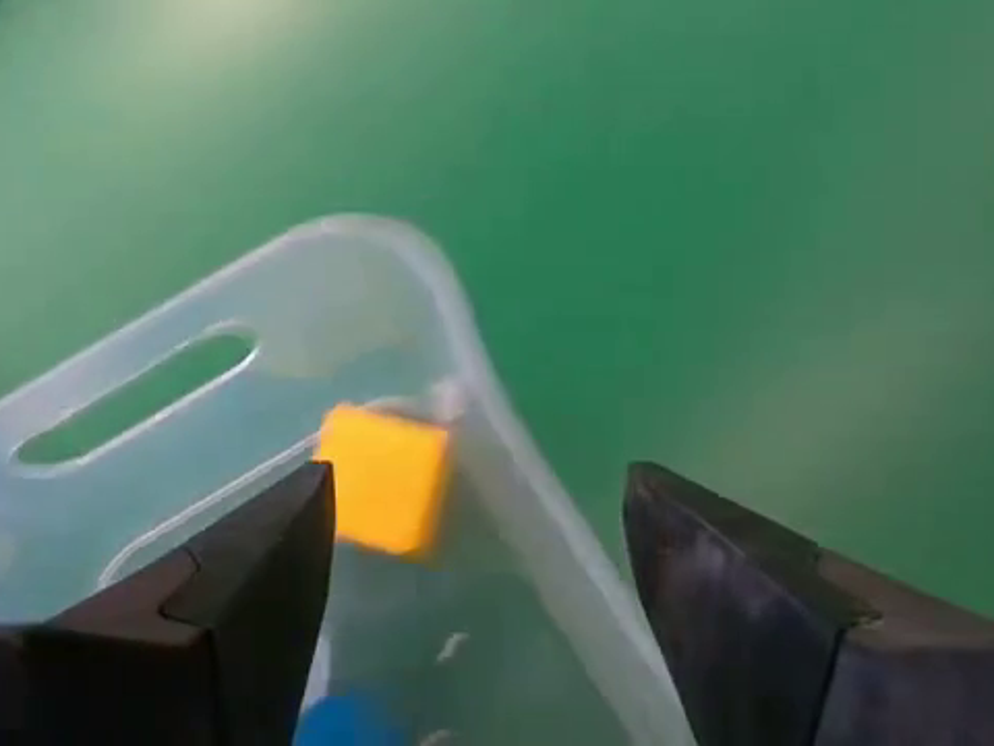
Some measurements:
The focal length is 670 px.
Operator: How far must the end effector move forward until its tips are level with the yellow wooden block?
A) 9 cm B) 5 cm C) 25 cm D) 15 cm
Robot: B)
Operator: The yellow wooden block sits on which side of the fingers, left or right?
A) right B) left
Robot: B)
